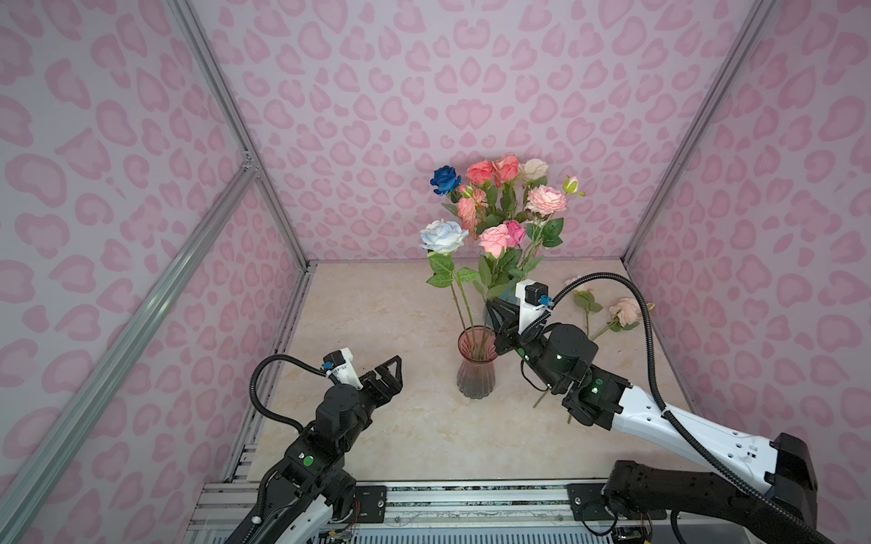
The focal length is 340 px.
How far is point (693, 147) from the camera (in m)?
0.912
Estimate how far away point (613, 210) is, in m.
1.114
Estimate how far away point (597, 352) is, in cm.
50.9
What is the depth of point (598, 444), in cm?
83.3
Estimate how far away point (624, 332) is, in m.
1.038
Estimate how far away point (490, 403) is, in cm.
90.0
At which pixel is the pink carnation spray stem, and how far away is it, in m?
(468, 206), 0.763 m
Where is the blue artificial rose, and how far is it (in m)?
(446, 180), 0.793 m
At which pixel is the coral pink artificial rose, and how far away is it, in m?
(479, 172), 0.814 m
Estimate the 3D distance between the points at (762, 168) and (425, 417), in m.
0.966
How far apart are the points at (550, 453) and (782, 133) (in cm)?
85.1
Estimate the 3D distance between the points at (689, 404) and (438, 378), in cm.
69.8
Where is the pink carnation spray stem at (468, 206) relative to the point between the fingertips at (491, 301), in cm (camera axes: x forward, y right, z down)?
8.3, -3.9, -20.9
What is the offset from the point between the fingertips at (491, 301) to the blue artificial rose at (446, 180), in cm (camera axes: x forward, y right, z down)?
11.3, -9.0, -27.8
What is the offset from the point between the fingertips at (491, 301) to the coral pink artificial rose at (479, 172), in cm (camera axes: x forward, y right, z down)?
13.4, -1.1, -30.4
